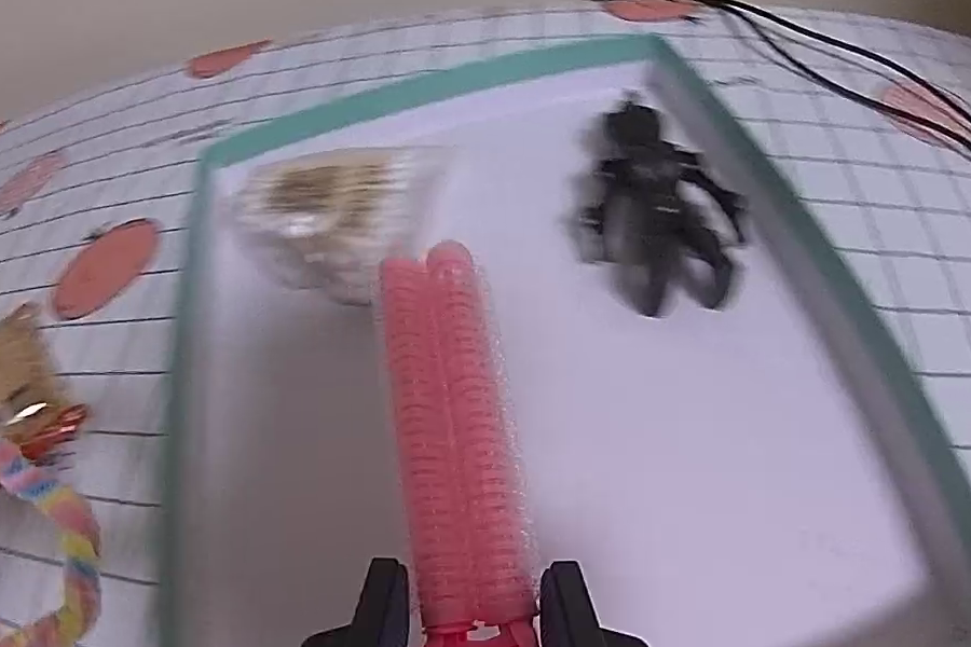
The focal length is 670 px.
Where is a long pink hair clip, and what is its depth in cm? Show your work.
Pixel: (451, 422)
Edge pixels: (403, 501), (521, 492)
Apparent span = √((521 − 403)² + (501 − 492)²) = 118 px
Real span ≈ 2.2 cm
Depth = focal length × real span / apparent span = 670 × 2.2 / 118 = 12.5 cm
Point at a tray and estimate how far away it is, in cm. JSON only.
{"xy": [935, 463], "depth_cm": 15.5}
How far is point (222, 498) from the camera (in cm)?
21.4
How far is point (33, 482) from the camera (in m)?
0.137
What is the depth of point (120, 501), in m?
0.224
